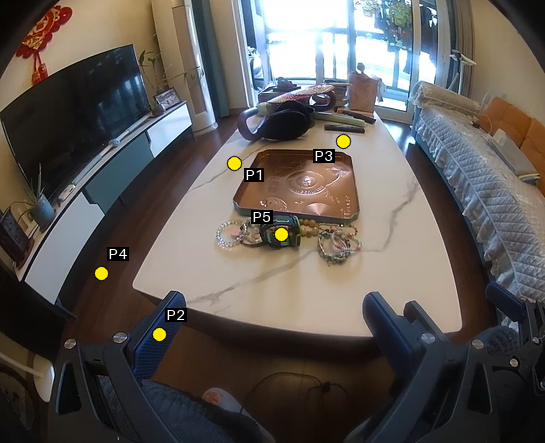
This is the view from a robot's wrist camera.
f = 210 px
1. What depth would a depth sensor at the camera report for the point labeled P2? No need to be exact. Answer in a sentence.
The point labeled P2 has a depth from the camera of 8 centimeters.
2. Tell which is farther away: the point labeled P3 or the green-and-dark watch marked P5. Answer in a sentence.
Out of the point labeled P3 and the green-and-dark watch marked P5, the one further from the camera is the point labeled P3.
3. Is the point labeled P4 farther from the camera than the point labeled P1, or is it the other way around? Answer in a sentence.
In this photo, of the point labeled P4 and the point labeled P1, the more distant one is the point labeled P4.
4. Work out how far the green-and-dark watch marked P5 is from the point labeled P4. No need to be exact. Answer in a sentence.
The vector from the green-and-dark watch marked P5 to the point labeled P4 has a length of 111 centimeters.
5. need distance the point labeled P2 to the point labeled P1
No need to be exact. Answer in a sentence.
The point labeled P2 and the point labeled P1 sit about 54 centimeters from each other.
